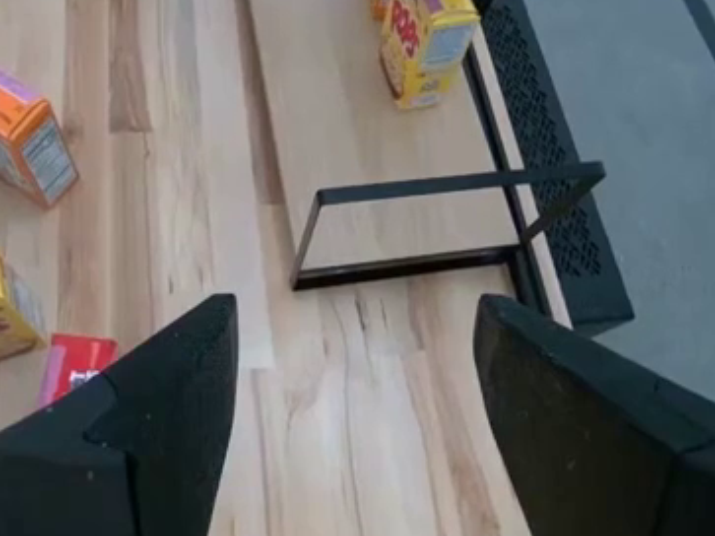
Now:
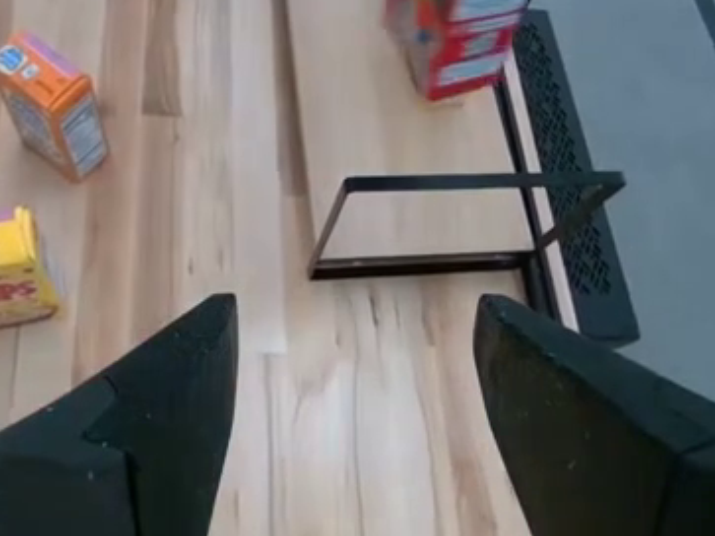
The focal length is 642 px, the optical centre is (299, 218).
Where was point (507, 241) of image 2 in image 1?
[491, 237]
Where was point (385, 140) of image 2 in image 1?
[360, 144]
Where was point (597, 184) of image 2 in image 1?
[580, 177]
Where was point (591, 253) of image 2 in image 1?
[580, 234]
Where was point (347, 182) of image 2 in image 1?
[320, 194]
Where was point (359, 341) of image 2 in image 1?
[348, 349]
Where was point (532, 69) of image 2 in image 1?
[508, 52]
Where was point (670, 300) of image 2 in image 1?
[662, 271]
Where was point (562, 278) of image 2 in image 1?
[550, 269]
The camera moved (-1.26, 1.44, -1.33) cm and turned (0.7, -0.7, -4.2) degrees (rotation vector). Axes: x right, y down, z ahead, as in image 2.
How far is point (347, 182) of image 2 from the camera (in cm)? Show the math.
Match in image 1: (320, 194)
Lens distortion: small
Without the rotation = (320, 194) rotated by (-0.7, 0.7, 4.2) degrees = (329, 204)
Disparity in y = 204 - 182 = 22 px
Pixels from centre = 204 - 218 = -14 px
Depth = (focal length * move down - pixels from centre * move ahead) / disparity = (642 * 1.44 - (-14) * (-1.33)) / 22 = (924.48 - 18.62) / 22 = 905.86 / 22 = 41.2 cm
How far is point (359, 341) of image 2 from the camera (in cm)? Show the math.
Match in image 1: (348, 349)
Lens distortion: small
Without the rotation = (348, 349) rotated by (-0.7, 0.7, 4.2) degrees = (346, 361)
Disparity in y = 361 - 341 = 20 px
Pixels from centre = 361 - 218 = 143 px
Depth = (focal length * move down - pixels from centre * move ahead) / disparity = (642 * 1.44 - 143 * (-1.33)) / 20 = (924.48 - (-190.19)) / 20 = 1114.67 / 20 = 55.7 cm
